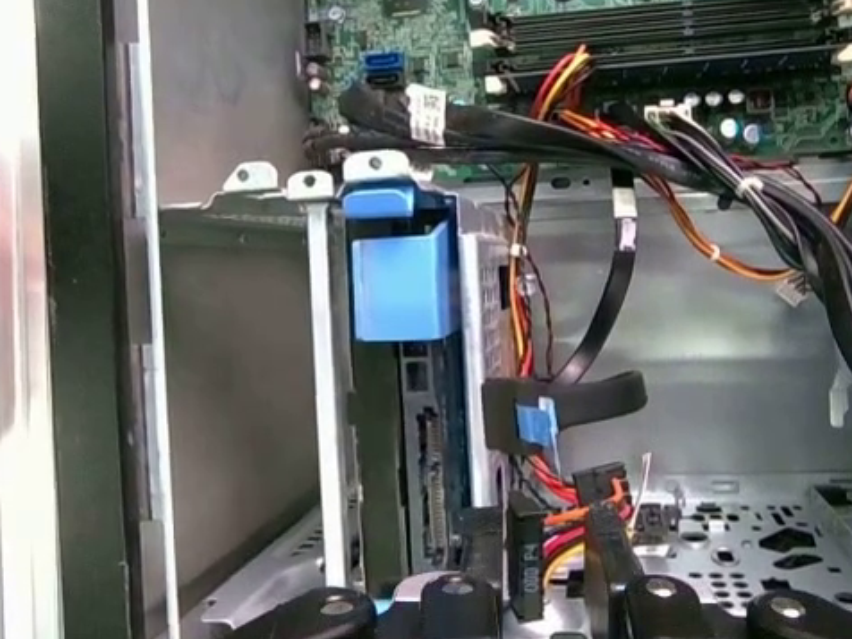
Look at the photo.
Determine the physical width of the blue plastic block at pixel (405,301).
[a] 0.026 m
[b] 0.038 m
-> a
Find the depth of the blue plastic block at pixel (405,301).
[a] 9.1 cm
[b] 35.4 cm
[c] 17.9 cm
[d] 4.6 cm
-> c
